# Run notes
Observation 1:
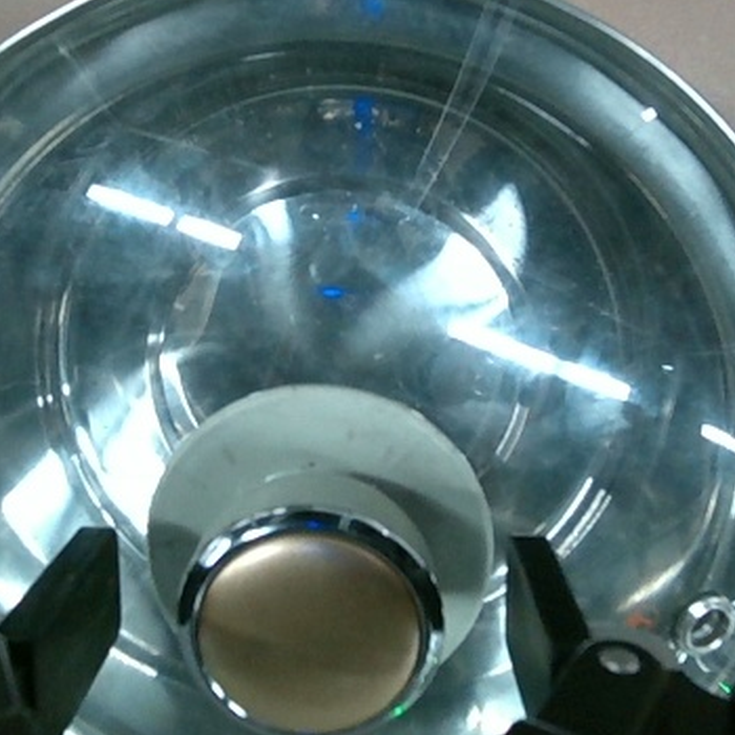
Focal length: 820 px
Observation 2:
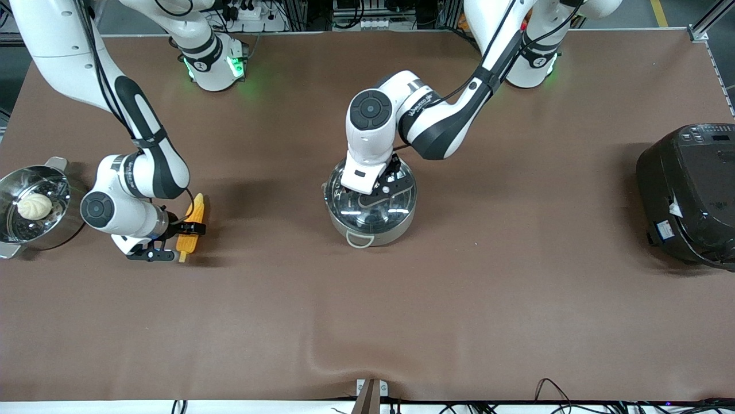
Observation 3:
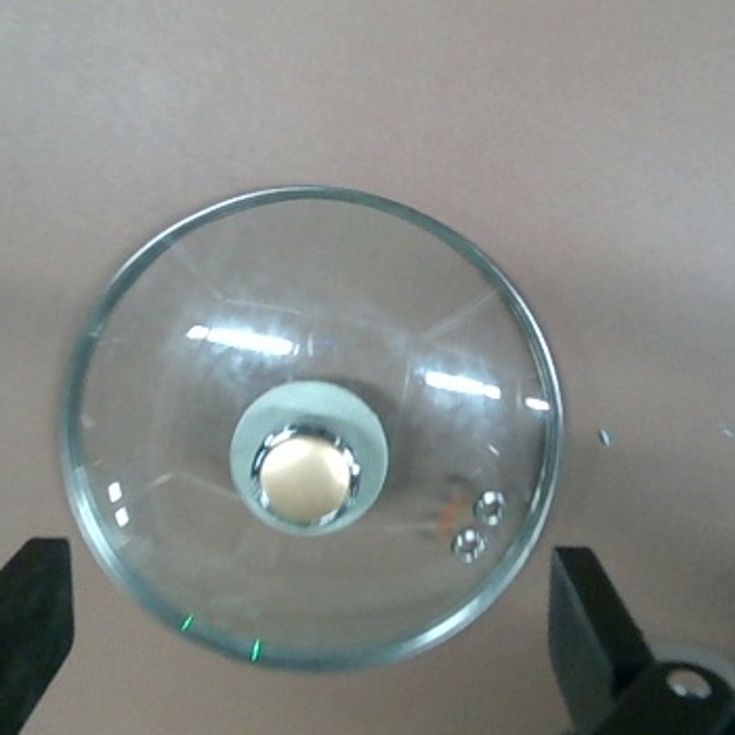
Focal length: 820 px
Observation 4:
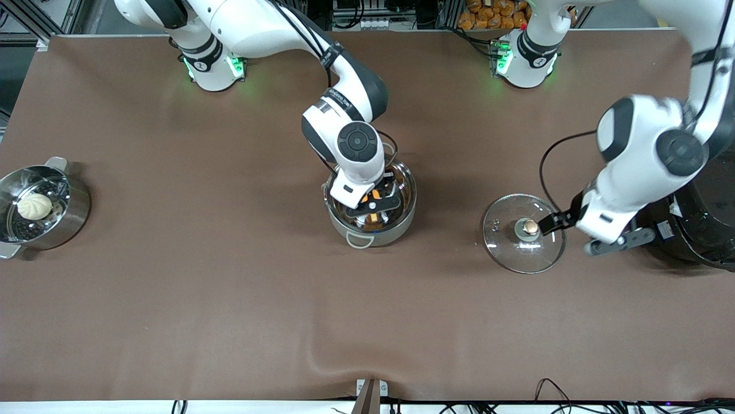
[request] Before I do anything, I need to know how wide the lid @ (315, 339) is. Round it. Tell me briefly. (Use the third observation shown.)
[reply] roughly 0.24 m
